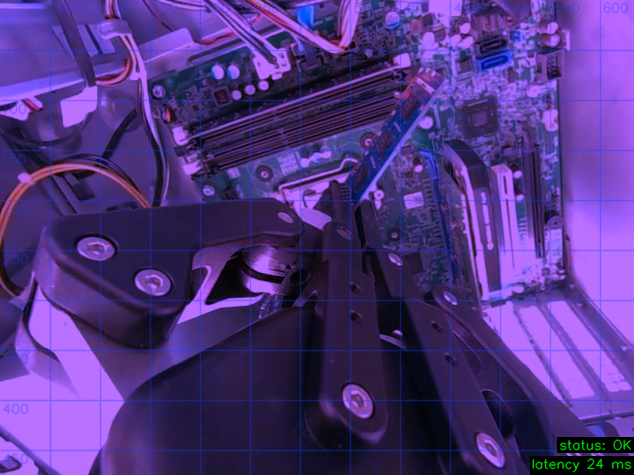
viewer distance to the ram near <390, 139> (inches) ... 6
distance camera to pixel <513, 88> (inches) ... 9
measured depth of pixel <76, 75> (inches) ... 7
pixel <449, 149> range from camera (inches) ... 9
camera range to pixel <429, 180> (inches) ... 11
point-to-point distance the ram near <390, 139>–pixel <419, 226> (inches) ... 6
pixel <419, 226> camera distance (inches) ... 12
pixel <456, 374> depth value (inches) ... 3
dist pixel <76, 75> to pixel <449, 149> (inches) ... 8
